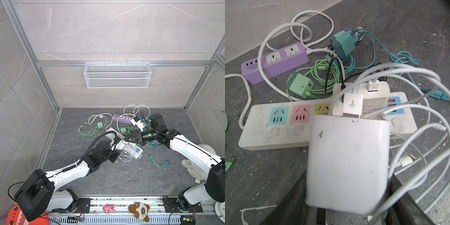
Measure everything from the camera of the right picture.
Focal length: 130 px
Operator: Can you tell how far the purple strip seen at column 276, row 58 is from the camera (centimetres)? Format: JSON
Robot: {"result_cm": 31.6}
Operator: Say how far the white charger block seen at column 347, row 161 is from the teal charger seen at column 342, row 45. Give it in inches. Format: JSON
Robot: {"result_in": 10.8}
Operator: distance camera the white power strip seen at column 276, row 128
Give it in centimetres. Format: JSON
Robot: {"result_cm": 21.9}
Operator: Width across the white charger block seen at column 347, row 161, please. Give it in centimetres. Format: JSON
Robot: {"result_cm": 4.7}
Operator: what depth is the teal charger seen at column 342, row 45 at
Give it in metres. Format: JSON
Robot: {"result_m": 0.294}
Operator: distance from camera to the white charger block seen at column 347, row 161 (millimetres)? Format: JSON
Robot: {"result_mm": 73}
